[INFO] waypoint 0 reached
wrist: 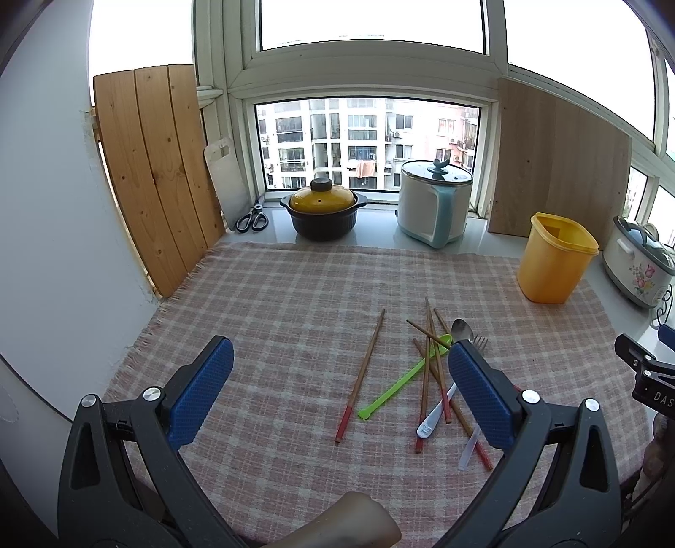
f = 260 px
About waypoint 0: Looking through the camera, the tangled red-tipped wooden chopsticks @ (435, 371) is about three hundred eleven millimetres away.
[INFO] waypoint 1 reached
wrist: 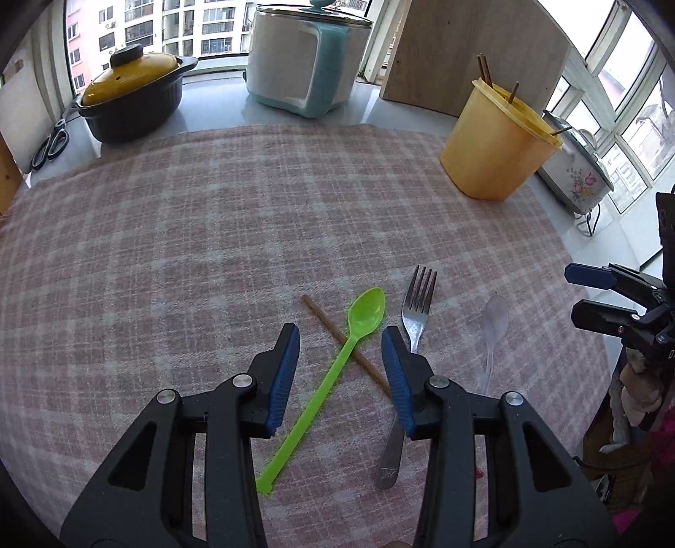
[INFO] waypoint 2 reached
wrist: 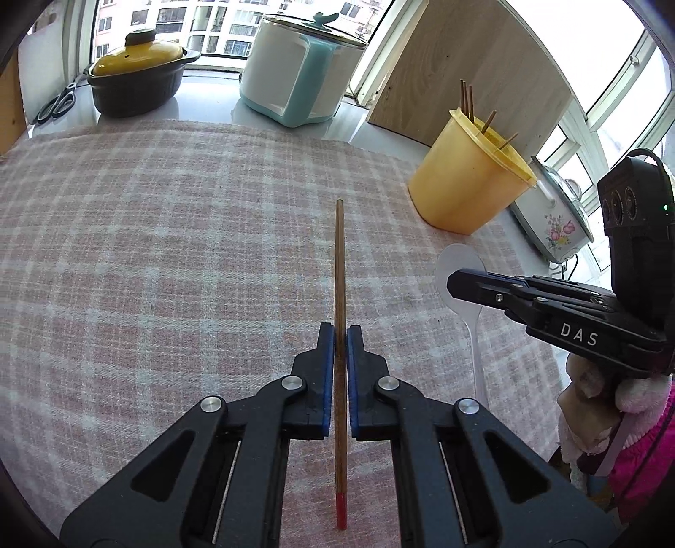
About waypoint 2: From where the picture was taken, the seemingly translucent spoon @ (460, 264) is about one hundred sixty-one millimetres away.
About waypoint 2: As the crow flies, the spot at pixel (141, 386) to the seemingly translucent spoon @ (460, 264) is two hundred thirty millimetres.
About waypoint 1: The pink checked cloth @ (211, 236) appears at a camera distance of one hundred ninety-seven millimetres.
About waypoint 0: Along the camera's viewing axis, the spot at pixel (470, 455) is two hundred eleven millimetres out.
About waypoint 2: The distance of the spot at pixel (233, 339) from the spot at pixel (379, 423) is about one hundred thirty-three millimetres.
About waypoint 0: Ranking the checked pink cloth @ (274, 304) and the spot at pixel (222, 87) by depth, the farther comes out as the spot at pixel (222, 87).
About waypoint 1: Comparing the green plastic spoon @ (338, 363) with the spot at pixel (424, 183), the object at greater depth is the spot at pixel (424, 183).
